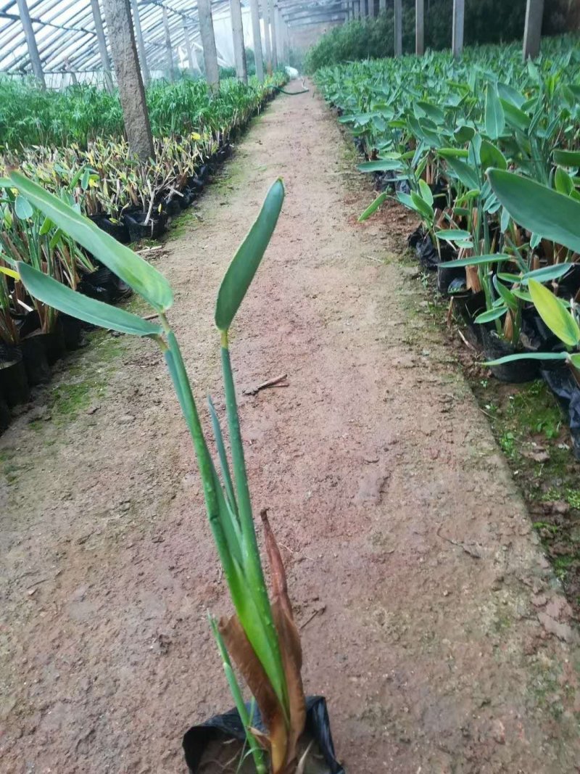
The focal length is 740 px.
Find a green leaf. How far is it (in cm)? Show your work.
Position in the image: (100, 244)
Edge pixels: (10, 173), (172, 302)
Apparent size = sqrt((172 - 10)^2 + (302 - 173)^2) = 207 px
Physical size ≈ 19.0 cm
Depth = focal length * physical size / apparent size = 740 * 19.0 / 207 = 67.9 cm
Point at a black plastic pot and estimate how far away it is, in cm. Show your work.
Position in the image: (507, 368)
Edge pixels: (479, 326), (531, 381)
Apparent size = sqrt((531 - 479)^2 + (381 - 326)^2) = 76 px
Physical size ≈ 14.2 cm
Depth = focal length * physical size / apparent size = 740 * 14.2 / 76 = 138.3 cm
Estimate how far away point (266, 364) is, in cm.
155.2
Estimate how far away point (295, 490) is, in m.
1.211
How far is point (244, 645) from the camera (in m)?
0.753
